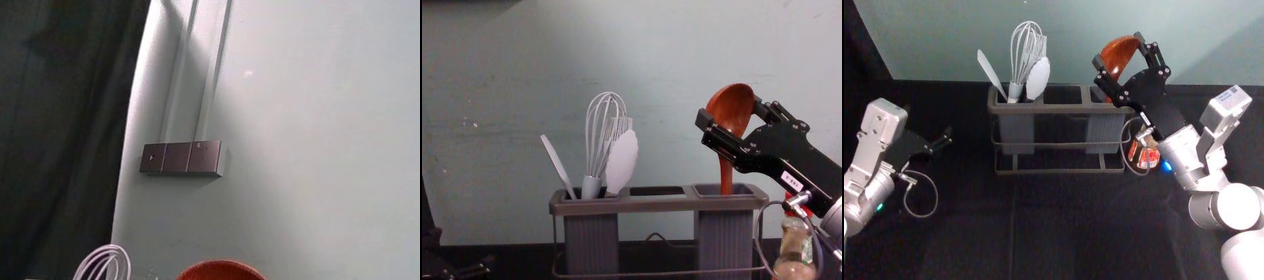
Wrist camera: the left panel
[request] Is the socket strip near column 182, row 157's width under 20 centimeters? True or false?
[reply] True
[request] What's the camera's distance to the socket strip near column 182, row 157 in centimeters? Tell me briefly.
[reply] 86.1 centimeters or so.
